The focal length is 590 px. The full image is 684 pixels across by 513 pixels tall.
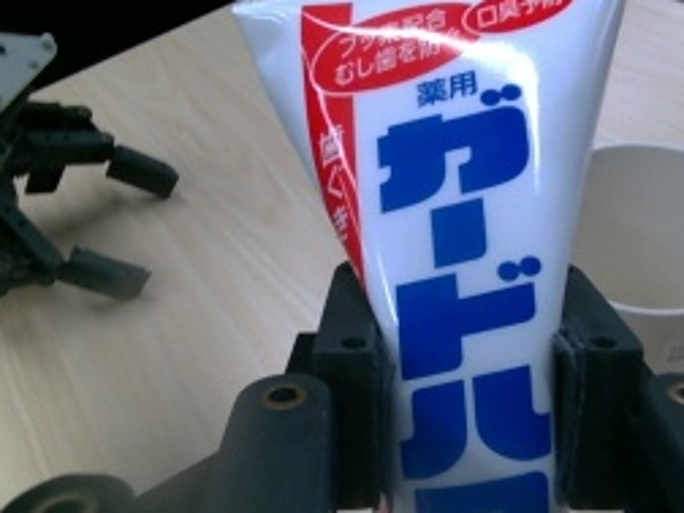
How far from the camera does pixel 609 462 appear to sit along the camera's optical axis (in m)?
0.075

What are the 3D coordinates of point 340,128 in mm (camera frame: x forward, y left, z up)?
(79, 0, 17)

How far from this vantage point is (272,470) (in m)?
0.059

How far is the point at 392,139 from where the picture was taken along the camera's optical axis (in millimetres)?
77

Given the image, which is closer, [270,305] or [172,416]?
[172,416]

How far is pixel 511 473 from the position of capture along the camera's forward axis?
0.081 m

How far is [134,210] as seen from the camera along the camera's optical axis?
39.9 cm

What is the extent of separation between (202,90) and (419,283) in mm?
440

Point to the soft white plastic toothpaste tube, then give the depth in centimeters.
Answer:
[465, 278], 7.8 centimeters

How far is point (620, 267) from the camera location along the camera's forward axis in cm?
23.0

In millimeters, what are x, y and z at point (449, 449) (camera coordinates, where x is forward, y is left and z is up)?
(81, -15, -27)

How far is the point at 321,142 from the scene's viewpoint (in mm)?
80

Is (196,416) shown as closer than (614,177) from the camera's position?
No

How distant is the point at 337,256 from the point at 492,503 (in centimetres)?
25.3

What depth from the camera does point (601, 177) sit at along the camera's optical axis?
0.692ft

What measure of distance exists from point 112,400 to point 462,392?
0.260 m

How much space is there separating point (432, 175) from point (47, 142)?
0.325 metres
